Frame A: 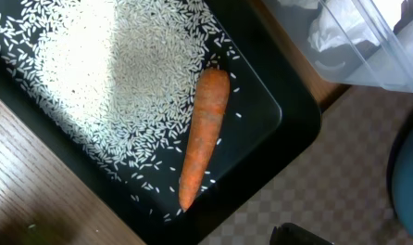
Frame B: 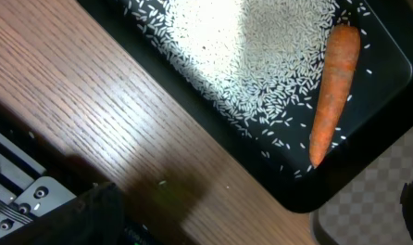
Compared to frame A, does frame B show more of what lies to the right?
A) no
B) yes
A)

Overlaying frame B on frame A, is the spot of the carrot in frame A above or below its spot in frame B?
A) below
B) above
A)

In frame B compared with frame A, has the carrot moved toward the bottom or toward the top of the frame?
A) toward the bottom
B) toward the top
B)

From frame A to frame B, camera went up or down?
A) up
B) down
B)

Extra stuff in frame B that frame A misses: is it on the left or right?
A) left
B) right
A)

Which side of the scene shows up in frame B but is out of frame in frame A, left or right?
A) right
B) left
B)

